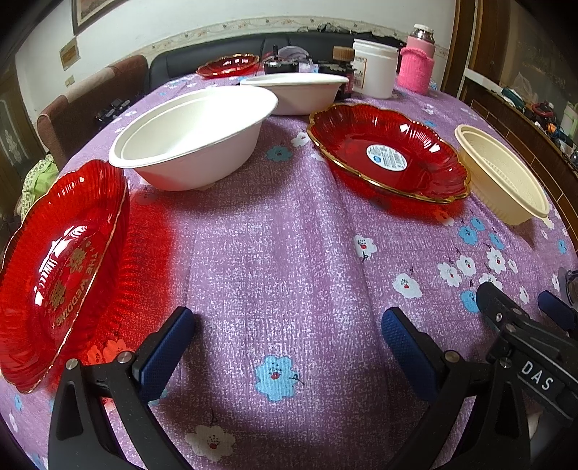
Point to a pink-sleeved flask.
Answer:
(417,62)

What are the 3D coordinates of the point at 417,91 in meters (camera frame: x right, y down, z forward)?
(0.305, -0.358, 0.365)

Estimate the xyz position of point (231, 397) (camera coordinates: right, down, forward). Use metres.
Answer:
(-0.028, 0.076, 0.088)

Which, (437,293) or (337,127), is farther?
(337,127)

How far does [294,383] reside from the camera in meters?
0.093

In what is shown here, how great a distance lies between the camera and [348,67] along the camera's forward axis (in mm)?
257

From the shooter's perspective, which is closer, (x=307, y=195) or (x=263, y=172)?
(x=307, y=195)

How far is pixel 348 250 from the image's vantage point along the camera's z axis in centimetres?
11.9

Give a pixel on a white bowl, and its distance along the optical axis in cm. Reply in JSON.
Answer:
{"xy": [195, 137], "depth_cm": 19.9}

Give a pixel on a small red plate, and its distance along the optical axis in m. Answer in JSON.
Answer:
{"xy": [229, 65], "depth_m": 0.455}

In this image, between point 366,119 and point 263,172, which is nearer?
point 263,172

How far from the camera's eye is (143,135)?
0.170 m

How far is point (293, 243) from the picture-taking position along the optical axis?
0.139 metres

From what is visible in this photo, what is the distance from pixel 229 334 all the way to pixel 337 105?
0.786ft

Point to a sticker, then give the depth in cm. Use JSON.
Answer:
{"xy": [388, 154], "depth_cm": 20.0}

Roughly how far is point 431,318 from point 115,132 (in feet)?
1.625

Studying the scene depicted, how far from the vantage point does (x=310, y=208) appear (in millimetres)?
145

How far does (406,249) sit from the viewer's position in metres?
0.137

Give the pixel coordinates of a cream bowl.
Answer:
(502, 174)

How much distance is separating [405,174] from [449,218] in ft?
0.196

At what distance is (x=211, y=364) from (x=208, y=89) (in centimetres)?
25.5

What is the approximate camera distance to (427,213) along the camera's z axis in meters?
0.156

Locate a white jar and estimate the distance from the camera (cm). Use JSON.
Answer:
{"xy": [374, 67], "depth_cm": 26.4}
